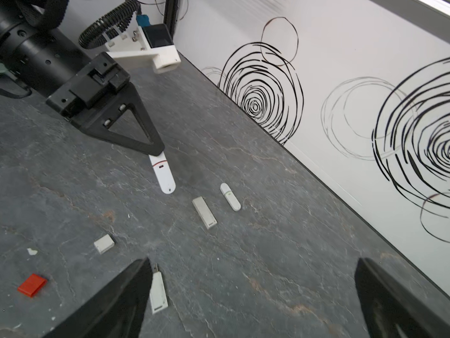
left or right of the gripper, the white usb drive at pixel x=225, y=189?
Left.

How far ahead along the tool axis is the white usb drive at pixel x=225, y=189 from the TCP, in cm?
28.4 centimetres.

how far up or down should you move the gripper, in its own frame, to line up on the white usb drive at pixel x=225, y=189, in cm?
Down by 17.4 centimetres.

